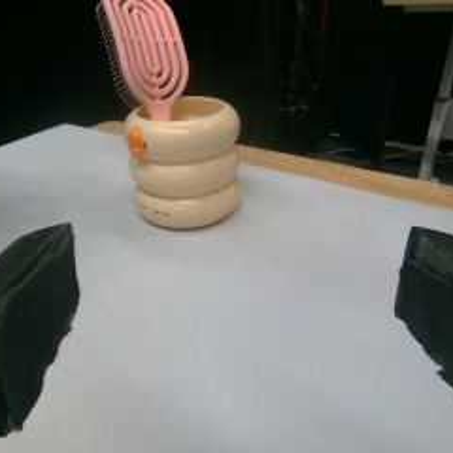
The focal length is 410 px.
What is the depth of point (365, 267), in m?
0.313
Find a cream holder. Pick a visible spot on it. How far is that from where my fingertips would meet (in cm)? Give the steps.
Where the fingertips would meet: at (227, 257), depth ≈ 11.2 cm
Cream holder: at (184, 150), depth ≈ 33.1 cm
Ahead = object depth - fingertip depth = 33.1 - 11.2 = 21.9 cm
Right of the fingertips ≈ -1.7 cm
Down from the fingertips ≈ -7.0 cm
Total distance = √(ahead² + right² + down²) = √(21.9² + (-1.7)² + (-7.0)²) = 23.1 cm
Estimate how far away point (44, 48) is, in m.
1.008
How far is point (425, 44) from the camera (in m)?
1.683
